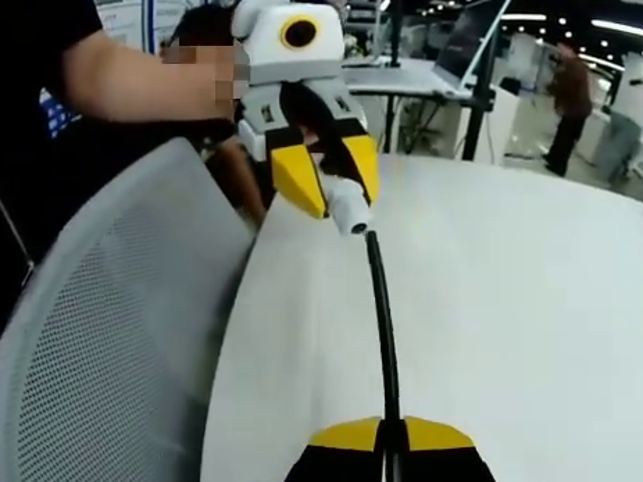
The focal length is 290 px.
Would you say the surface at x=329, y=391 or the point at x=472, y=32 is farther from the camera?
point at x=472, y=32
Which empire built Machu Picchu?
The Inca Empire
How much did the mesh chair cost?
The photo doesn't show what the chair cost, so I can't tell.
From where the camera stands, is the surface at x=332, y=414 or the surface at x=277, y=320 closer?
surface at x=332, y=414
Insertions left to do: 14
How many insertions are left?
There are 14 insertions left to do.
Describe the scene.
A yellow-tipped gripper holds a thin black rod over a white table, while another gripper with yellow fingers holds a small white part near the rod's end. A grey mesh chair is on the left beside a person's arm. Behind them is a brightly lit room with desks and people.
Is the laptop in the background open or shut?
The laptop in the background is open.
